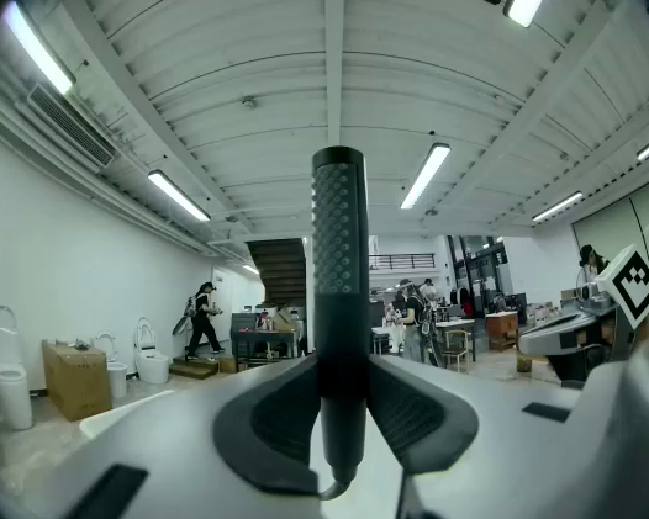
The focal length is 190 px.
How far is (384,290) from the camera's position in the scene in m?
4.68

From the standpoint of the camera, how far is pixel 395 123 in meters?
1.54

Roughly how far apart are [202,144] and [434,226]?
4.17 metres

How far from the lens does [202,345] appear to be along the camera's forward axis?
380.8cm

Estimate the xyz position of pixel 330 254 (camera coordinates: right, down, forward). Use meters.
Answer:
(0.003, -0.002, 0.092)

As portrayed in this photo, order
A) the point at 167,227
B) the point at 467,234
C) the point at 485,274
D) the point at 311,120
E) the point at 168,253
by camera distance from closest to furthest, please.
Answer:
the point at 311,120 < the point at 167,227 < the point at 168,253 < the point at 467,234 < the point at 485,274

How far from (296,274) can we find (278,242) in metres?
1.00

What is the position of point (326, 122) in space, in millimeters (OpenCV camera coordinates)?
(0, -1328, 1582)

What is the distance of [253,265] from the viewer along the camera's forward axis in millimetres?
5257

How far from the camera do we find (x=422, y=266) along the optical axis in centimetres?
471.1

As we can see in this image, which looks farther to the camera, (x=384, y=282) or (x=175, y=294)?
(x=384, y=282)

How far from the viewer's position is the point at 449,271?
14.969ft

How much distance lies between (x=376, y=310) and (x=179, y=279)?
405.2cm

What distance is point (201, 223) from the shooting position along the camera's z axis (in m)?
3.35

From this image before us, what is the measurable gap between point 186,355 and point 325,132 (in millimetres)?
4356

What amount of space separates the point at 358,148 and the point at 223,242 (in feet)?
10.16

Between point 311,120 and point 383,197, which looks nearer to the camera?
point 311,120

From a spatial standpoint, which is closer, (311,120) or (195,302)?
(311,120)

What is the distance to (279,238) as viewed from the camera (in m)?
3.63

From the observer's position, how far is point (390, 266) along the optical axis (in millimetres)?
4774

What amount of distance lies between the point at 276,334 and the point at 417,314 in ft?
6.88

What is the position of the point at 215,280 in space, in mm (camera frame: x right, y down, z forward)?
(-2909, 536, 4590)

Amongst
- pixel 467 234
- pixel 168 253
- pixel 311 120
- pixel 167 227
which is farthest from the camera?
pixel 467 234
